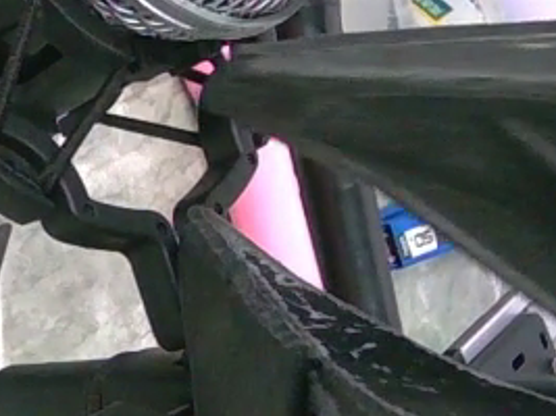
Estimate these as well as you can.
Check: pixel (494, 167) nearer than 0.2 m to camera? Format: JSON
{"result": true}
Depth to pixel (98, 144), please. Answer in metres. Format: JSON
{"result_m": 0.392}
